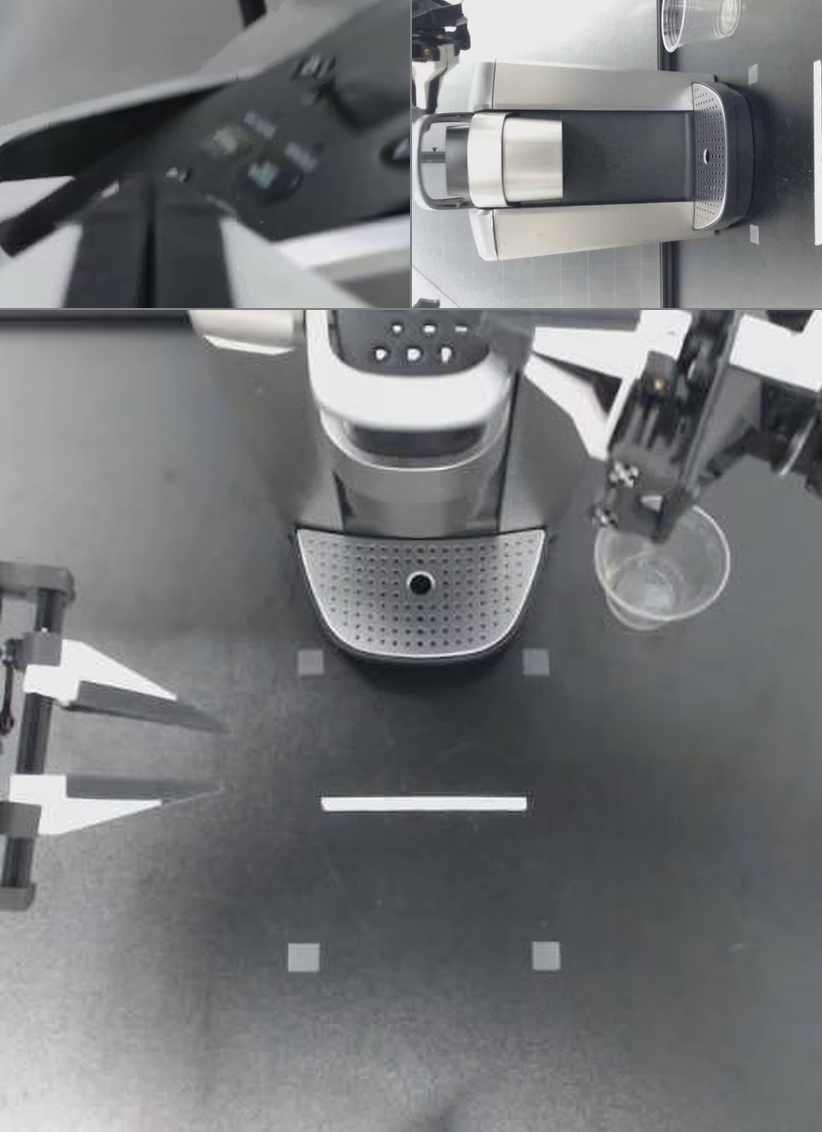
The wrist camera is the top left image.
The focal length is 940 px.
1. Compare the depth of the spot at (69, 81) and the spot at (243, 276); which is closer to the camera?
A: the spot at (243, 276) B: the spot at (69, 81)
A
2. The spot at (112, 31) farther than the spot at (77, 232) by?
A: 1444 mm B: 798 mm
B
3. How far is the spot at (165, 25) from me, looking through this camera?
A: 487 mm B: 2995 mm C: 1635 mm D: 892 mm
D
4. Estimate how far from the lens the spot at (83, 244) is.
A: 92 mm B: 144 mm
A
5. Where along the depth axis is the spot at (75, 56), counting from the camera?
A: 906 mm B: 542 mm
A
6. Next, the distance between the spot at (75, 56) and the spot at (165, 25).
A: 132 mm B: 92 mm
B
